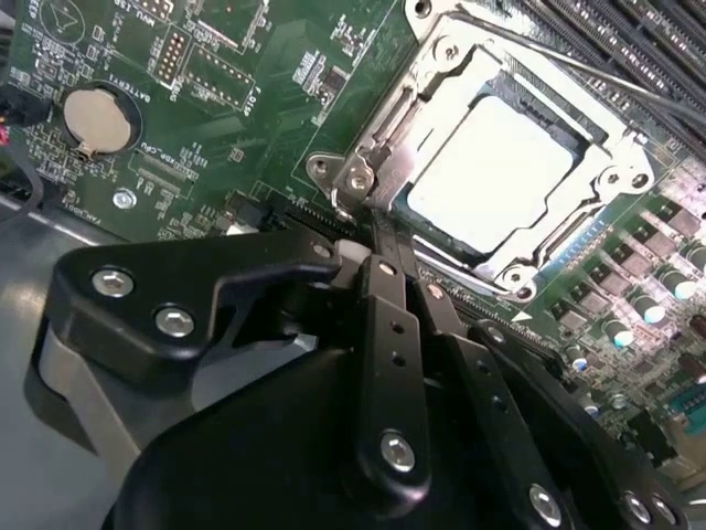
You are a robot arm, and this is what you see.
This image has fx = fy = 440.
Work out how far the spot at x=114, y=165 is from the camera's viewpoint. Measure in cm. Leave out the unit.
14.7
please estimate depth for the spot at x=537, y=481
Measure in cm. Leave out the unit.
6.8
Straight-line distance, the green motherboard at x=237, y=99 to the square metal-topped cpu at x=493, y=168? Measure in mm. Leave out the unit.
83
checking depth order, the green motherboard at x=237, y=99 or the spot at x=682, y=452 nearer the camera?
green motherboard at x=237, y=99
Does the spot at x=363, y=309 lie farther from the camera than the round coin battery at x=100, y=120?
no
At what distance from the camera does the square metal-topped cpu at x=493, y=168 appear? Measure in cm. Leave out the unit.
13.9
